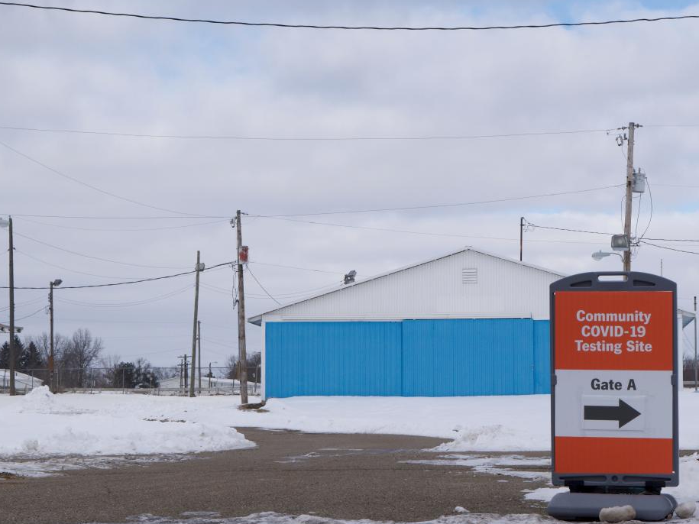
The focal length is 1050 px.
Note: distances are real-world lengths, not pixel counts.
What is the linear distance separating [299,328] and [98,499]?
3429cm

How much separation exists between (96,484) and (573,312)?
6803mm

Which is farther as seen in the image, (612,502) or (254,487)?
(254,487)

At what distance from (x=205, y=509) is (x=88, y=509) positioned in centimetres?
121

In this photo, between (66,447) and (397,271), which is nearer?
(66,447)

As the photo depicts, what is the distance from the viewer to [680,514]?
905 centimetres

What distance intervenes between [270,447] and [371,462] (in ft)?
18.3

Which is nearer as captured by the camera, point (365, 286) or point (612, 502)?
point (612, 502)

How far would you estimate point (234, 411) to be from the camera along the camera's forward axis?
131 feet

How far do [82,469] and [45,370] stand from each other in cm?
5754

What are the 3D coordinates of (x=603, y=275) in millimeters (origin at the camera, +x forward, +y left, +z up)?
(9688, -2340, -124)

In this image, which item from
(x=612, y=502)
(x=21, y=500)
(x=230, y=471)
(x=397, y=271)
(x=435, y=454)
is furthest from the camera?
(x=397, y=271)

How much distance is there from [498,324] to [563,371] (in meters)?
35.7

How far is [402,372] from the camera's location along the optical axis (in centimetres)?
4506

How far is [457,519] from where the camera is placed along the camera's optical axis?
30.0 ft

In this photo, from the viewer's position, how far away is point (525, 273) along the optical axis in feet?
150

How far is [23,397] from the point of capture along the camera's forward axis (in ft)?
163

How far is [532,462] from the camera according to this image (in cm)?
1609

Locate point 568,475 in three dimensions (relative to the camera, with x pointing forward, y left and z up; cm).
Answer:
(951, -199, -194)

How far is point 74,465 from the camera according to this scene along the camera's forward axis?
16743 millimetres

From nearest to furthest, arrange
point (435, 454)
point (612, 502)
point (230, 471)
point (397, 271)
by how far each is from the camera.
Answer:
point (612, 502) < point (230, 471) < point (435, 454) < point (397, 271)

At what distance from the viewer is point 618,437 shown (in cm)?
943

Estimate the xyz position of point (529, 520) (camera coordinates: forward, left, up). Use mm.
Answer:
(8998, -1548, -2221)
